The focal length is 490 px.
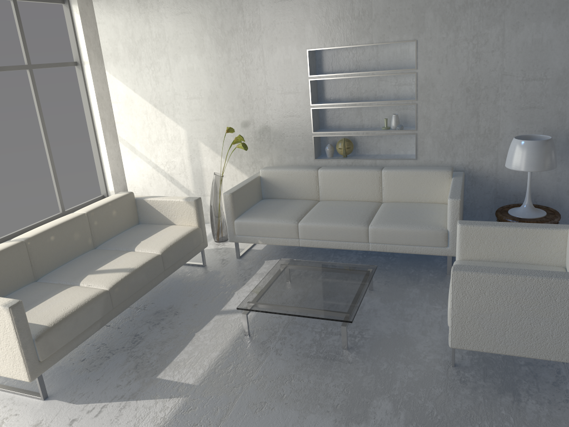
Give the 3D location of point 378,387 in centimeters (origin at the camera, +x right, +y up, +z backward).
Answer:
(48, -89, -252)

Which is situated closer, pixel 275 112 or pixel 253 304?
pixel 253 304

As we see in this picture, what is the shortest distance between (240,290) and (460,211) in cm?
169

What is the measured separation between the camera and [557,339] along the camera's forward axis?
232 cm

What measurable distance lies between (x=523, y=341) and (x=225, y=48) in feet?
11.5

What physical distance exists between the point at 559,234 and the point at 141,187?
4125 mm

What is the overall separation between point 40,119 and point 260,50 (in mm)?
2843

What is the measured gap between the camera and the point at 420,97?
411cm

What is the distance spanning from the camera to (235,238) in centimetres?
421

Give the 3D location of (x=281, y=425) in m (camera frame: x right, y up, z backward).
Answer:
(-0.01, -1.00, -2.32)

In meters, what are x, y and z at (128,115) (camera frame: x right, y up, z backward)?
(-1.65, 1.03, -5.19)

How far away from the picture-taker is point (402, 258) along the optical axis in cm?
401

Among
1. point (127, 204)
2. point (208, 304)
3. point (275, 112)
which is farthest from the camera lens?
point (275, 112)

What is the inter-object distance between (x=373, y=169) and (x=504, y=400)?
2.27 metres

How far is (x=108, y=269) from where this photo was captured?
3.30 meters

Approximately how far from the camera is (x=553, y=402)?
2.32m

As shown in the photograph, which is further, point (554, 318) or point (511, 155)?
point (511, 155)

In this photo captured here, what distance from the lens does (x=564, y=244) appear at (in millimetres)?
2794

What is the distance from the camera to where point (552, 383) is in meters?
2.44

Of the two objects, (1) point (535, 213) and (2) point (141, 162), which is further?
(2) point (141, 162)

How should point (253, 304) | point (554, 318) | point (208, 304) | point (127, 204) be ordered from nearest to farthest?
point (554, 318)
point (253, 304)
point (208, 304)
point (127, 204)

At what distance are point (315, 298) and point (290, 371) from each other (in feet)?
1.73

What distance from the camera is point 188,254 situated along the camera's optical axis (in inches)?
154
